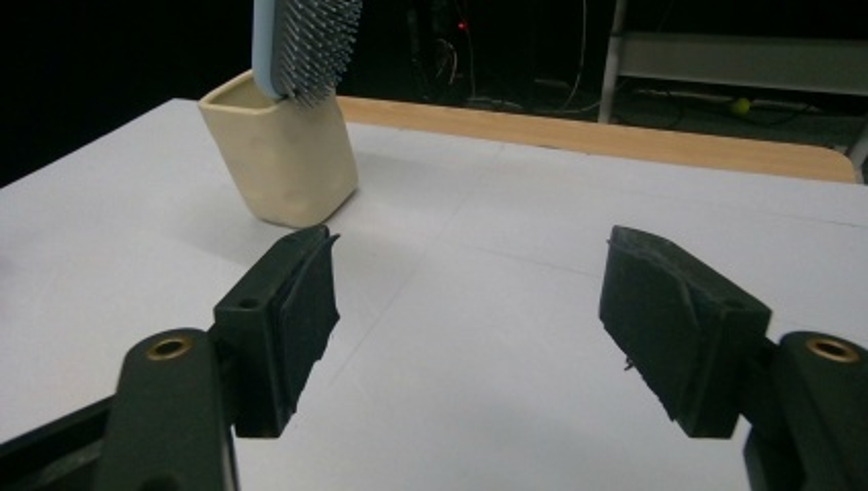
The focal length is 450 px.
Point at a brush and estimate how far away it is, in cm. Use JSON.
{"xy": [301, 27], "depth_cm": 25.4}
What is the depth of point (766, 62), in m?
1.35
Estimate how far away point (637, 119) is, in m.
1.79
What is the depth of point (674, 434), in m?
0.21
